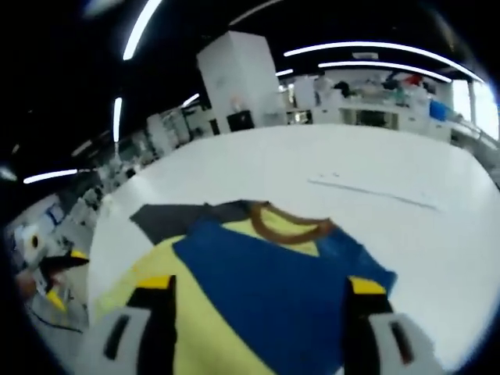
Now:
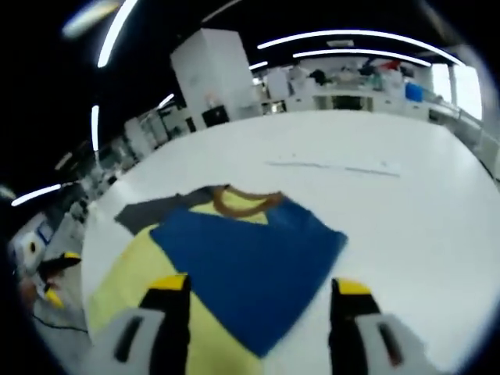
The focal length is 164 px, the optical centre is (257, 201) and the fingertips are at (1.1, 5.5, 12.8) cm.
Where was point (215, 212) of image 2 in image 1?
[254, 234]
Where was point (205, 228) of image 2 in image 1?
[242, 250]
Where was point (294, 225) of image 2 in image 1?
[344, 259]
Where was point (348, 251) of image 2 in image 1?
[397, 289]
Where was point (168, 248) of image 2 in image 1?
[194, 266]
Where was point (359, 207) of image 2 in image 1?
[405, 242]
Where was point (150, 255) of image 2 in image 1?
[173, 273]
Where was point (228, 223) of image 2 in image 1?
[270, 249]
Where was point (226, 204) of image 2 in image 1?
[266, 225]
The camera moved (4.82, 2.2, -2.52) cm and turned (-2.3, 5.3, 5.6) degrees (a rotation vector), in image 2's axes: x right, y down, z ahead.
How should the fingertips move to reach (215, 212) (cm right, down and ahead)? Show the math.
In image 1: (254, 234)
Lens distortion: small
Corrected for the turn = (254, 234) rotated by (2.3, -5.3, -5.6) degrees = (242, 228)
Shift in x = 242 − 215 = 27 px
Pixels from centre = 242 − 257 = -15 px
Depth = (focal length × move right − pixels from centre × move ahead) / shift = (164 × 4.82 − (-15) × (-2.52)) / 27 = (790.48 − 37.8) / 27 = 752.68 / 27 = 27.9 cm
Right of the camera ≈ -7.4 cm
Down from the camera ≈ 1.9 cm
From the fingertips = (right, down, depth) − fingertips = (-7.4, 1.9, 27.9) − (1.1, 5.5, 12.8) = (-8.5, -3.6, 15.1) cm
If I closed now, would that point be between the fingertips? no
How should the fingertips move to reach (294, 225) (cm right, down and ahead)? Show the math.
In image 1: (344, 259)
Lens distortion: too large to triangulate
Estimated depth ≈ 20.4 cm
Right of the camera = (x − centre x) × depth / focal length = (294 − 257) × 20.4 / 164 = 4.6 cm
Down from the camera = (y − centre y) × depth / focal length = (225 − 201) × 20.4 / 164 = 3.0 cm
From the fingertips = (right, down, depth) − fingertips = (4.6, 3.0, 20.4) − (1.1, 5.5, 12.8) = (3.5, -2.5, 7.6) cm
If I closed now, would that point be between the fingertips? no
